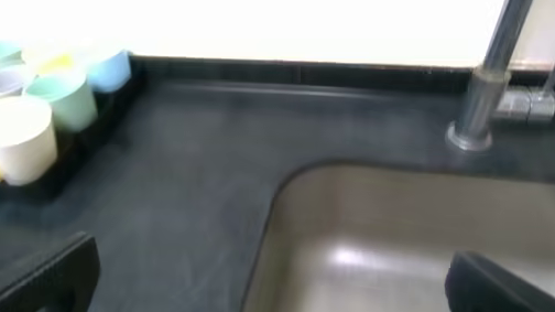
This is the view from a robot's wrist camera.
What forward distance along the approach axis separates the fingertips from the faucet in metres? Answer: 0.291
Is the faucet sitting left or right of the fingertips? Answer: right
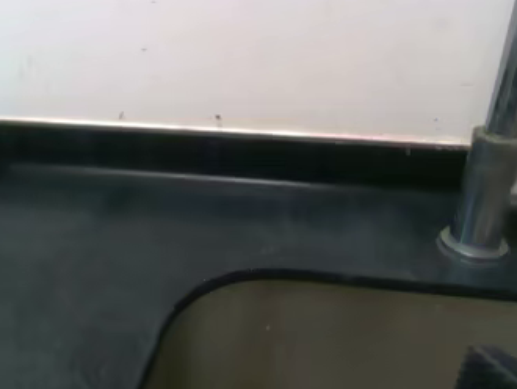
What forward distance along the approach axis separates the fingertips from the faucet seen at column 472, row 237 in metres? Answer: 0.239
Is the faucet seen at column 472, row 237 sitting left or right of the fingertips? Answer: right
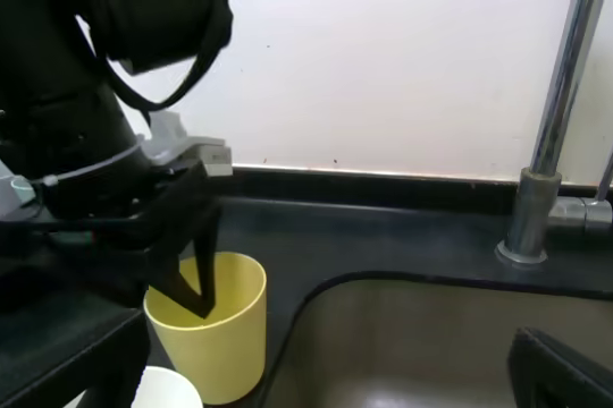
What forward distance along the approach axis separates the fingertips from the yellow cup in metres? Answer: 0.079
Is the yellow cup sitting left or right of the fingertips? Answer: left
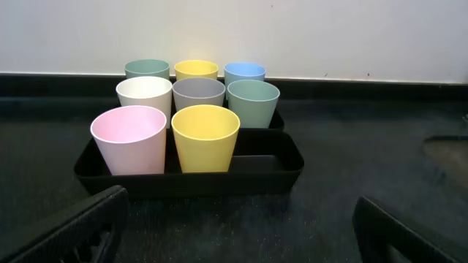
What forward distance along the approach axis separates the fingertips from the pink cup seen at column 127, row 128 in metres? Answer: 0.168
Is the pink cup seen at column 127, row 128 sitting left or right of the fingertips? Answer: left
